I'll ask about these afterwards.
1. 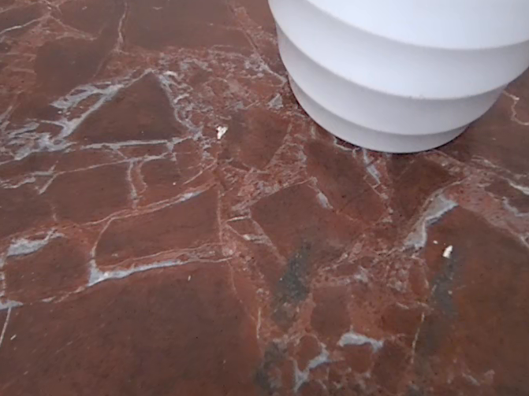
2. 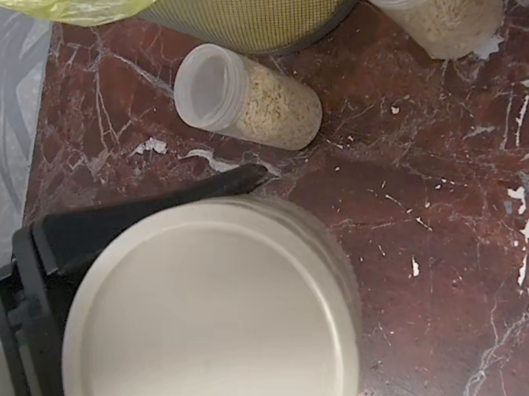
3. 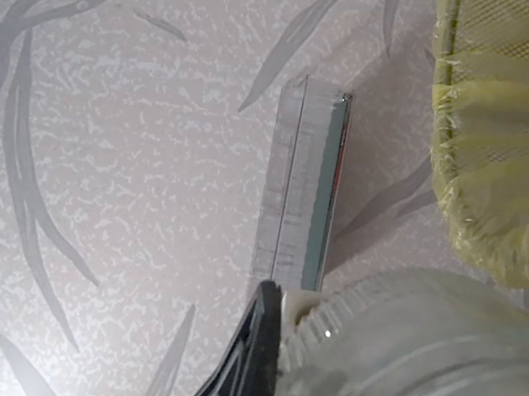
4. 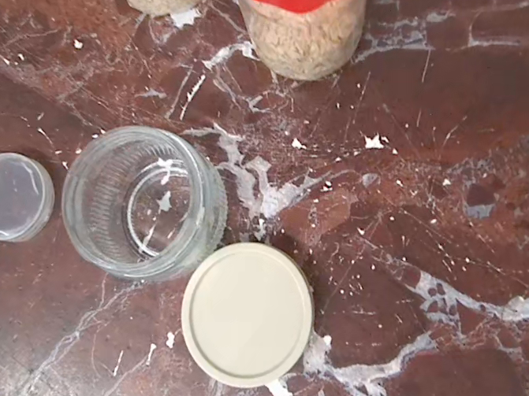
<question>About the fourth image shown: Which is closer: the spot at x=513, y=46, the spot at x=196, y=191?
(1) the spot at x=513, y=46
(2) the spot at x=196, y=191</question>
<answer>2</answer>
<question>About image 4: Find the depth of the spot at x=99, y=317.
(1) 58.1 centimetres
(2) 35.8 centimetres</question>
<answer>2</answer>
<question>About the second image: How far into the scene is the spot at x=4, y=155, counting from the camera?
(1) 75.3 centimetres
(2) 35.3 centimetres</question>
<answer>1</answer>
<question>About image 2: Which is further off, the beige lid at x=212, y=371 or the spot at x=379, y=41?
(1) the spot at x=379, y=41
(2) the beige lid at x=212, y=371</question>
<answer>1</answer>
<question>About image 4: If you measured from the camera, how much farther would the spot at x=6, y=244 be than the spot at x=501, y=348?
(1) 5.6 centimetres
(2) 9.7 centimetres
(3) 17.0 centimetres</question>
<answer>1</answer>
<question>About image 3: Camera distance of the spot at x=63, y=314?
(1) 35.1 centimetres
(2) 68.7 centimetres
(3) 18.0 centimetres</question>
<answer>2</answer>
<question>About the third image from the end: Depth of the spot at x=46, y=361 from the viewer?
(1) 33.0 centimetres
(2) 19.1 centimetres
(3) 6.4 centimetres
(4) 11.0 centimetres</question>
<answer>2</answer>
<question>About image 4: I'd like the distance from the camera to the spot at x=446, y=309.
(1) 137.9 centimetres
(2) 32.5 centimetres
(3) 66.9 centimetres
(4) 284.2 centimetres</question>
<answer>2</answer>
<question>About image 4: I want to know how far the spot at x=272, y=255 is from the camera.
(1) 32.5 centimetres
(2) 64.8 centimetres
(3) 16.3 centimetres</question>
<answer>1</answer>
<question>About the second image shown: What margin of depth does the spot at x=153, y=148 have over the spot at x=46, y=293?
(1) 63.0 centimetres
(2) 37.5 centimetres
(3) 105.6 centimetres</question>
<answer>2</answer>
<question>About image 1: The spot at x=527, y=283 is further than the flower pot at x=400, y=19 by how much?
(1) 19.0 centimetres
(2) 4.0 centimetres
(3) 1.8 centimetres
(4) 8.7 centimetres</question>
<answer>2</answer>
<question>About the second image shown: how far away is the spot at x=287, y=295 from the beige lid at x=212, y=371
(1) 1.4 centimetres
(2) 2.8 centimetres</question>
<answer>2</answer>
